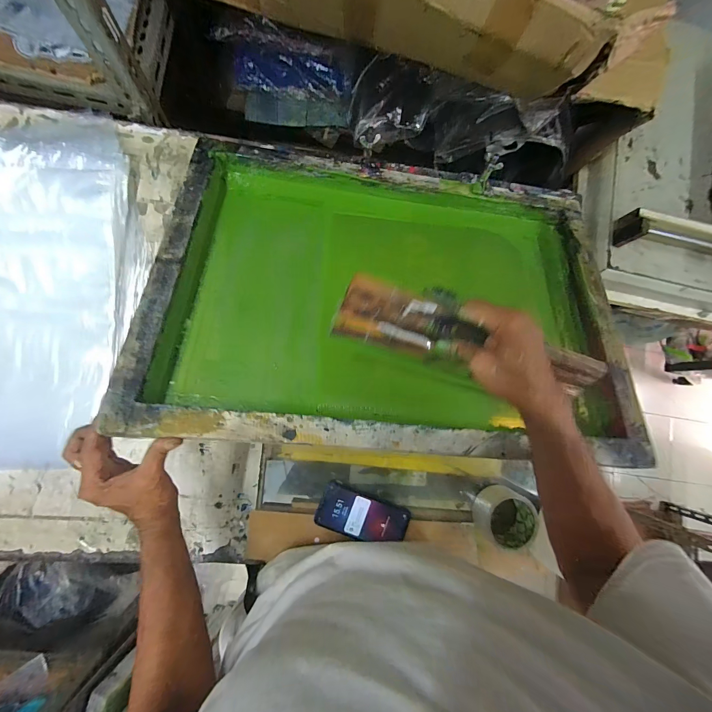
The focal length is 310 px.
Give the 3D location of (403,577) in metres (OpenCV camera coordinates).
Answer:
(0.046, 0.217, 0.303)

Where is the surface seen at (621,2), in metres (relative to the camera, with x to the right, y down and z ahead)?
(0.451, -0.601, 0.527)

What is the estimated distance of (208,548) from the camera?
49.0 centimetres

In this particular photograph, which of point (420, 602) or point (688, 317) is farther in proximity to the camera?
point (688, 317)

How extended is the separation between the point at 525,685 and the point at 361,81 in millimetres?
843

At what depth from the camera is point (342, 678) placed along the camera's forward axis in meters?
0.20

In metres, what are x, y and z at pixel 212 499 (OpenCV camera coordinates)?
(-0.230, 0.230, 0.497)

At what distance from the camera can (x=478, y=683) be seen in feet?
0.60

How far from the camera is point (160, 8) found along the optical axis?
1.718 feet

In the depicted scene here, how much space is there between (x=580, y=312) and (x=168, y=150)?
0.74 meters

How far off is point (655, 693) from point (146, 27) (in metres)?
0.96

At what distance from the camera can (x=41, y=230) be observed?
0.48m

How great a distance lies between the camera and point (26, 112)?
0.51 metres

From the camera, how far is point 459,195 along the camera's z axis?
0.53 meters

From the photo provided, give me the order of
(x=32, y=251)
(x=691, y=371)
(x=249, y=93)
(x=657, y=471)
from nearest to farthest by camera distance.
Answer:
(x=32, y=251)
(x=249, y=93)
(x=691, y=371)
(x=657, y=471)

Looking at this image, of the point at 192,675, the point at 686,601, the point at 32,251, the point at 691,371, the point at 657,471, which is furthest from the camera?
the point at 657,471

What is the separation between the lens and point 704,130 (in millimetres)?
672

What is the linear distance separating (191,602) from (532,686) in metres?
0.36

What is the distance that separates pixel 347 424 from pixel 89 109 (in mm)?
686

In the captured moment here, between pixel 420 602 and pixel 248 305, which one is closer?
pixel 420 602

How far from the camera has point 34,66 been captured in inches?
18.69

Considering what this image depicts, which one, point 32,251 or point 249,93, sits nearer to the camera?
point 32,251

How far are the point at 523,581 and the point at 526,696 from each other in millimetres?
463
